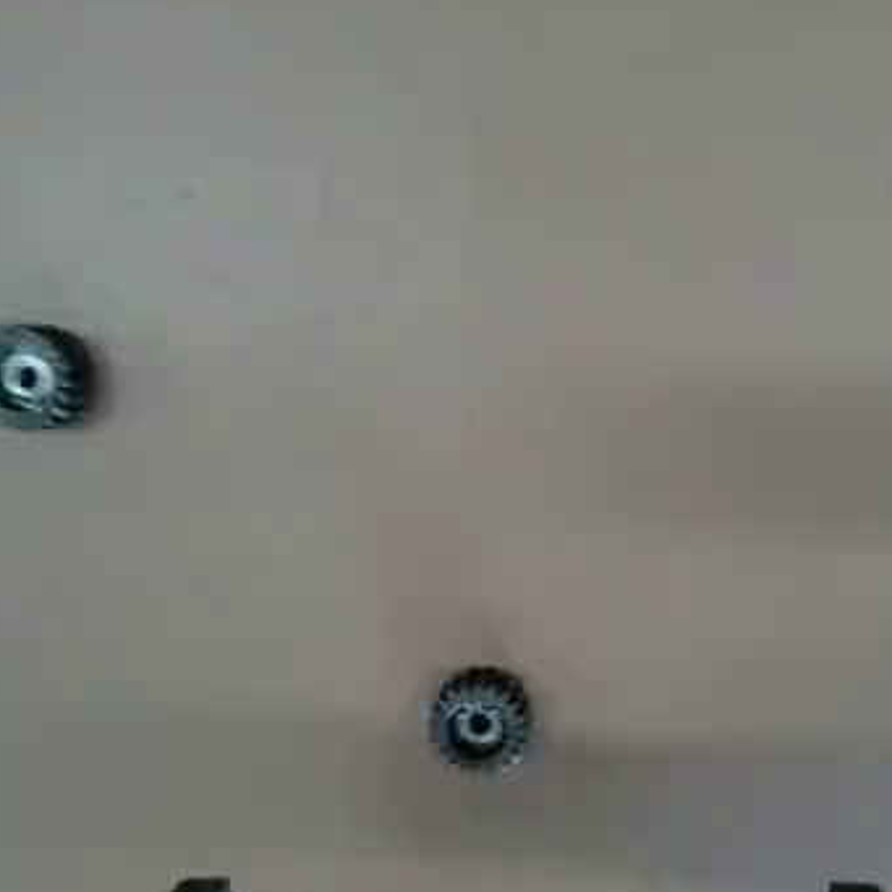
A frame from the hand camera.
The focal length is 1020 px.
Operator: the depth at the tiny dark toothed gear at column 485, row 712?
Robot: 8.5 inches
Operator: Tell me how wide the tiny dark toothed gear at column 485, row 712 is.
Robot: 0.9 inches
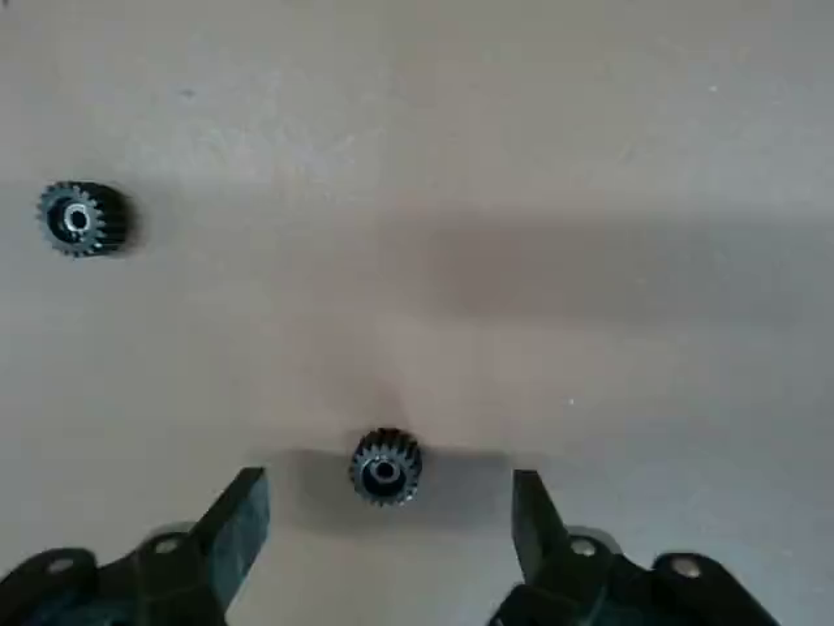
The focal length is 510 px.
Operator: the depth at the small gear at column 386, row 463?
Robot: 6.1 inches
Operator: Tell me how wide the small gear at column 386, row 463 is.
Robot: 0.8 inches
